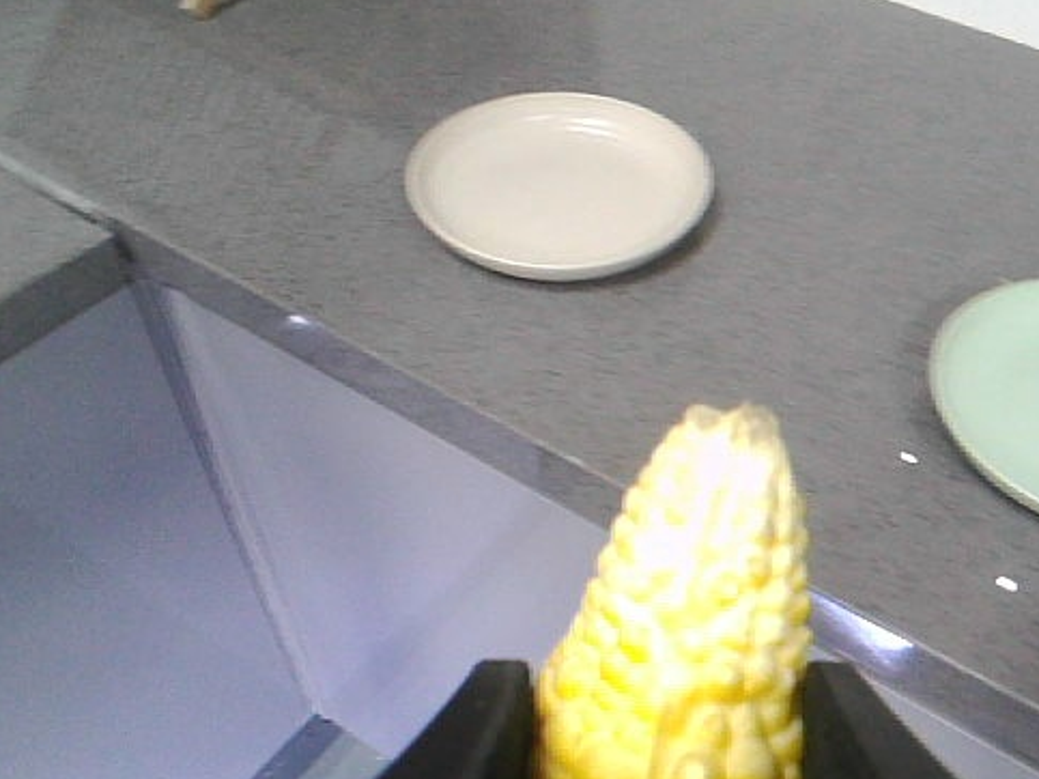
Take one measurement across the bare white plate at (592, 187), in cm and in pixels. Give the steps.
Real size: about 20.1 cm
Opposite edges: (405, 187), (710, 187)
Size in pixels = 710 - 405 = 305 px
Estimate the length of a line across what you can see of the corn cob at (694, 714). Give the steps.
Real size: about 2.6 cm
Opposite edges: (538, 714), (799, 714)
Size in pixels = 799 - 538 = 261 px
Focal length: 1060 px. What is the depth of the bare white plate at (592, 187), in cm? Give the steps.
Distance = focal length * real size / size in pixels = 1060 * 20.1 / 305 = 69.9 cm
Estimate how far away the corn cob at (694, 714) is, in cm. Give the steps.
Distance = focal length * real size / size in pixels = 1060 * 2.6 / 261 = 10.6 cm
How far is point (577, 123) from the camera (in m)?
0.772
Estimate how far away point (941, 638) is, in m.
0.520
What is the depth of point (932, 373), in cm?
60.4
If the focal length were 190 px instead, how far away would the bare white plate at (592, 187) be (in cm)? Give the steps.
Distance = focal length * real size / size in pixels = 190 * 20.1 / 305 = 12.5 cm
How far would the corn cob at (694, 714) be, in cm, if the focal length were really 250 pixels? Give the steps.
Distance = focal length * real size / size in pixels = 250 * 2.6 / 261 = 2.5 cm
